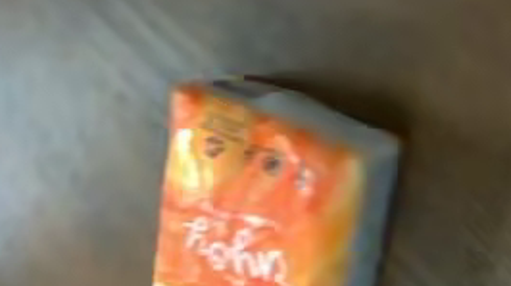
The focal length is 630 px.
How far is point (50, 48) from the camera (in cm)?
19.9
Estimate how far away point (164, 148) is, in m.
0.180
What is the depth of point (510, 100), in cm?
13.0
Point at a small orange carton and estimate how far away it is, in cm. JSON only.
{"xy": [269, 262], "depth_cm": 13.4}
